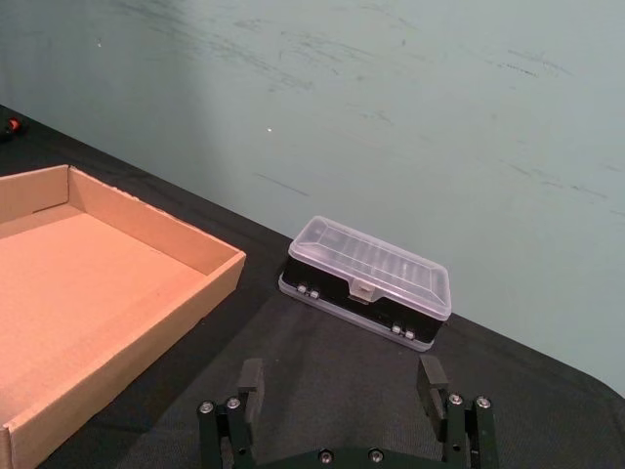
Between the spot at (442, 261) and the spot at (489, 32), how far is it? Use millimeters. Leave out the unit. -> 365
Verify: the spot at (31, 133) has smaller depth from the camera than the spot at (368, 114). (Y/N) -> Y
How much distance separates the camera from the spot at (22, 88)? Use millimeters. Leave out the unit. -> 878
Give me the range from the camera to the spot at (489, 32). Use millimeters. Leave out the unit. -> 544
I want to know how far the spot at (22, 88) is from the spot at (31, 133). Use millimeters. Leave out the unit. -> 539
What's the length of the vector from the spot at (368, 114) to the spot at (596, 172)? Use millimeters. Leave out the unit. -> 350
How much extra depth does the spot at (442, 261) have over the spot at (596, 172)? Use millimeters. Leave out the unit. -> 128
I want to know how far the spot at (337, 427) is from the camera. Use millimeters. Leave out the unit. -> 265
